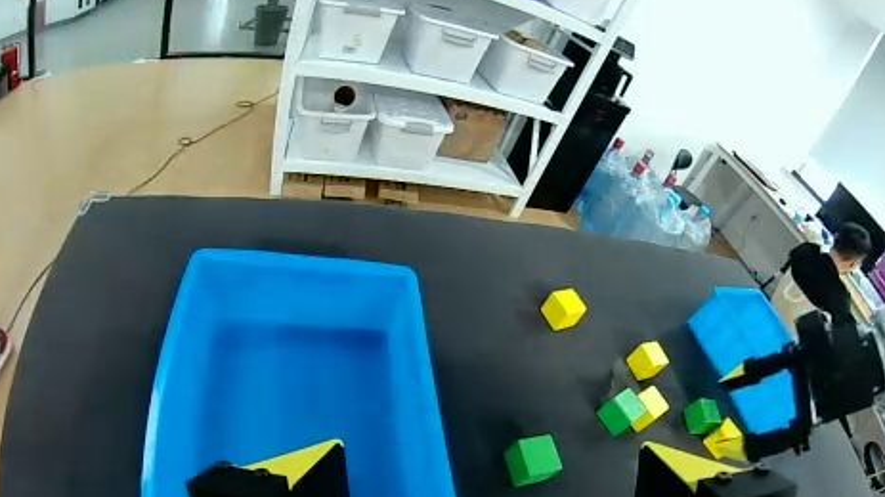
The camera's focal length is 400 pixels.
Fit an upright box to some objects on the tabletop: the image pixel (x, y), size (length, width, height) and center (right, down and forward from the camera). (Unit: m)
1. green cube: [530, 461], [0.034, 0.033, 0.026], [0.065, 0.161, 0.267] m
2. green cube: [624, 410], [0.032, 0.028, 0.029], [0.162, 0.151, 0.324] m

